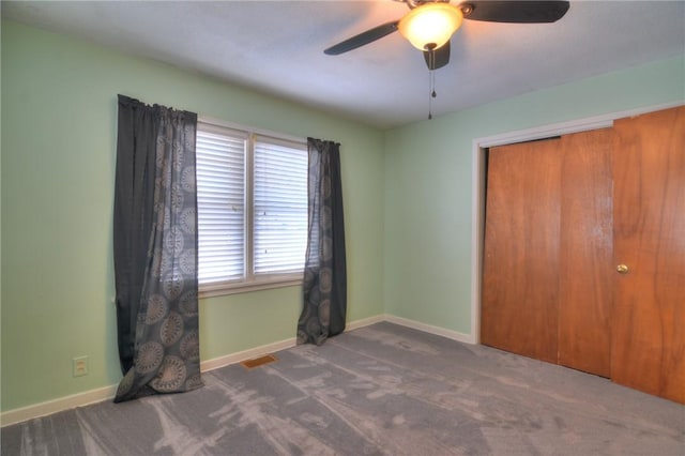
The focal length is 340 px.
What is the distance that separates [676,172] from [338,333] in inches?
126

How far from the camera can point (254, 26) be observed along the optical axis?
215 centimetres

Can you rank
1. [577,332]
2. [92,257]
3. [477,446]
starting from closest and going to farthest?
1. [477,446]
2. [92,257]
3. [577,332]

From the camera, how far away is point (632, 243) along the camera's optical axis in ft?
8.40

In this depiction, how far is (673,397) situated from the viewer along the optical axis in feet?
7.80

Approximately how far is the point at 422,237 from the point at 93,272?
3157 millimetres

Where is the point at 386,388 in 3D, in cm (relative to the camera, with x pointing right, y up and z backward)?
(34, -122, -260)

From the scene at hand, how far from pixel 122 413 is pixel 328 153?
2.80 metres

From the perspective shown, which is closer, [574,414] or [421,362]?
[574,414]

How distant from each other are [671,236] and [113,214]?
12.8ft

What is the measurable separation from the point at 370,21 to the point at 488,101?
1.82 m

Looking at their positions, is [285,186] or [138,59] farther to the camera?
[285,186]

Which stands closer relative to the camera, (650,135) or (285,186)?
(650,135)

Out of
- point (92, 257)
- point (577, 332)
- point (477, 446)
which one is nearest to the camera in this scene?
point (477, 446)

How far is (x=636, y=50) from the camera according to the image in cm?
241

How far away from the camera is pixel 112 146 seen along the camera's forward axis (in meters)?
2.43

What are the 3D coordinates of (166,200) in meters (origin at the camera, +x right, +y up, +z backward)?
(-1.32, 0.20, -2.57)

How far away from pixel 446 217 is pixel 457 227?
167 mm

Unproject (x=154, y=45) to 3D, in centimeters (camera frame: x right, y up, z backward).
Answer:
(-130, 127, -238)

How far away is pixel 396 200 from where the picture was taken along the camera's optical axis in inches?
171

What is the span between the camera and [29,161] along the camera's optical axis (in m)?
2.14

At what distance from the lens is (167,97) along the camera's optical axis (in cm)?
268

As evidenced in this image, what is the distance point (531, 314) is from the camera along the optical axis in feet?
10.6
